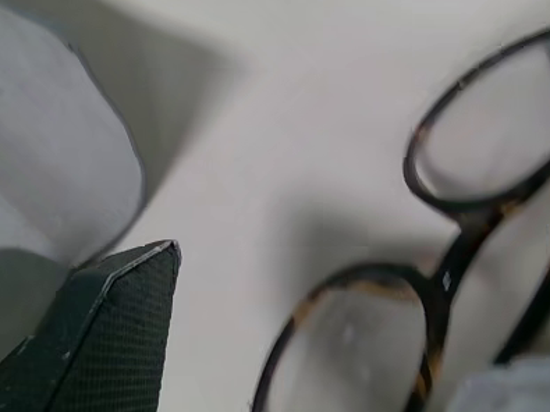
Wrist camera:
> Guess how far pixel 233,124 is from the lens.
Around 16.2 cm
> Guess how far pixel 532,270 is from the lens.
Around 11.1 cm
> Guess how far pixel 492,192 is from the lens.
Around 12.2 cm
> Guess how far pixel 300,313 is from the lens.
Around 13.1 cm
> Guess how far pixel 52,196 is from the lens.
Around 18.0 cm
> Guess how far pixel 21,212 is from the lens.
Around 18.4 cm
